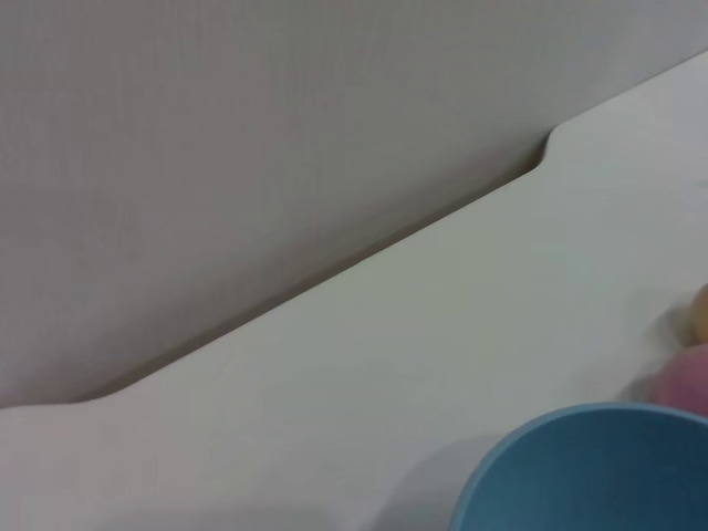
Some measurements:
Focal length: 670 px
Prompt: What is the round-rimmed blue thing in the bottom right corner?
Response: A blue bowl or similar container

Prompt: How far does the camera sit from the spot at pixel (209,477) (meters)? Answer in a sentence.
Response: Its depth is about 0.281 m.

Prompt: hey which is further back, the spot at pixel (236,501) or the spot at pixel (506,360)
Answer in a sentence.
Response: The spot at pixel (506,360) lies farther out.

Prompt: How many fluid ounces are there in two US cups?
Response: Two US cups hold 16 fluid ounces.

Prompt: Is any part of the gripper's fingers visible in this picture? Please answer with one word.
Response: No

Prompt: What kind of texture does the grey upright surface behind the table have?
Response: It has faint, fine vertical streaks.

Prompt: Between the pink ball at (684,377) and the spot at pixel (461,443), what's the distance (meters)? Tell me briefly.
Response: roughly 0.101 m

